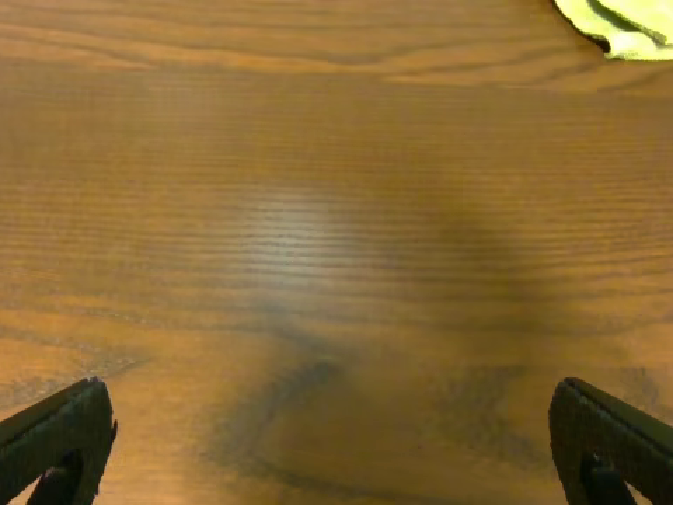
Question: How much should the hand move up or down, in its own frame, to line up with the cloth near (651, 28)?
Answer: Up by 3.2 in.

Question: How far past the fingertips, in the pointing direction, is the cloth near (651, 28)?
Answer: 10.8 in.

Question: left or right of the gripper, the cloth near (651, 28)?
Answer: Right.

